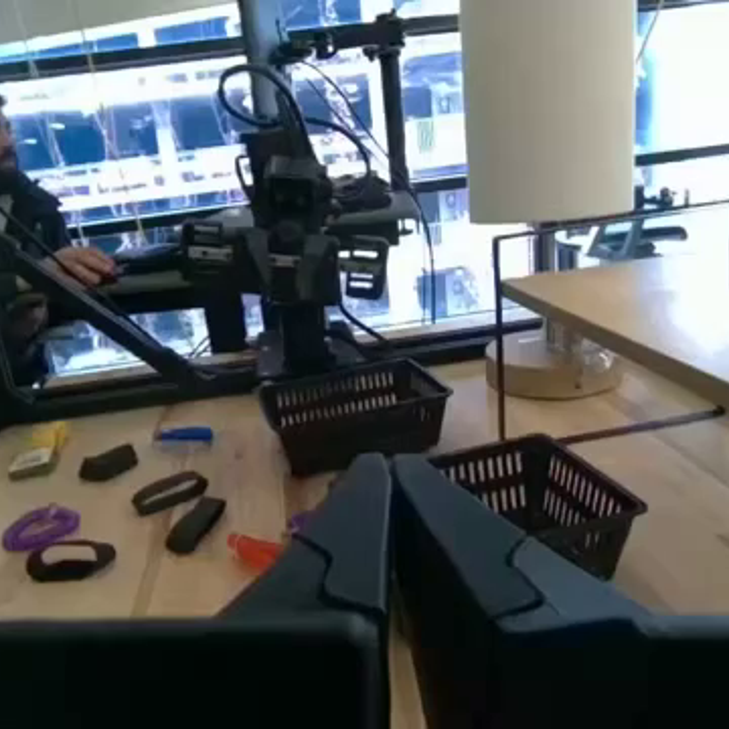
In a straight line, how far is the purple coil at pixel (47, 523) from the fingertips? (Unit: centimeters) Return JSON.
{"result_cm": 44.9}
